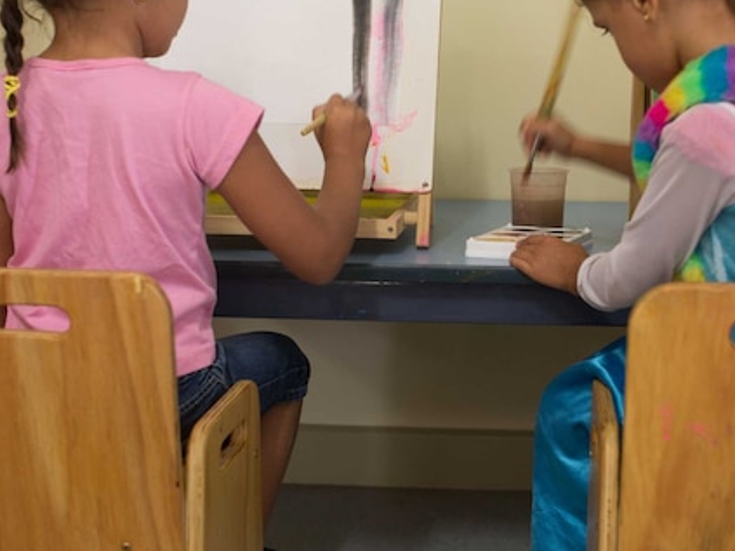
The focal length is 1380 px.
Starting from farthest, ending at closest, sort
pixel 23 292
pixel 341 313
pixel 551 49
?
1. pixel 551 49
2. pixel 341 313
3. pixel 23 292

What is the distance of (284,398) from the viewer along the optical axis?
191 centimetres

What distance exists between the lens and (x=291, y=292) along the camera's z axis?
6.08ft

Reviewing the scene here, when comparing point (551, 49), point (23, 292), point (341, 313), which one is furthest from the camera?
point (551, 49)

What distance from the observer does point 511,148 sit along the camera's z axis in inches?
101

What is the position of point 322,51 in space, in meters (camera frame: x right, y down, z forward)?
(-0.07, -0.33, 2.01)

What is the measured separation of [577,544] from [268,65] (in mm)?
812

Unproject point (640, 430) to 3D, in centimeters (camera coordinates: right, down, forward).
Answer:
(29, 17, 148)

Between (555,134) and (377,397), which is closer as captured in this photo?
(555,134)

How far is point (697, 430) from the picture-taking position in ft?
4.81

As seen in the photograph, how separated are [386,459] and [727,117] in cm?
134

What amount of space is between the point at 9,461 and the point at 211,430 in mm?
227

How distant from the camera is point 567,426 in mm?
1834

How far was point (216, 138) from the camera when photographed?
1.60 meters

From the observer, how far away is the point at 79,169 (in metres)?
1.60

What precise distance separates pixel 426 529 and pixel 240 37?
97 cm

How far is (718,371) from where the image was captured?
1.44m

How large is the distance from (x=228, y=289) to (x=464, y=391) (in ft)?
3.05

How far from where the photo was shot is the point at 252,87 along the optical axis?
2.02 m

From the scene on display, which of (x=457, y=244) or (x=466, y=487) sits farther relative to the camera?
(x=466, y=487)

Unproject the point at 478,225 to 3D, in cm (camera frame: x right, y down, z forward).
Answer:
(18, -8, 220)

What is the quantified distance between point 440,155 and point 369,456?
61cm

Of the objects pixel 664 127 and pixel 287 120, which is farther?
pixel 287 120
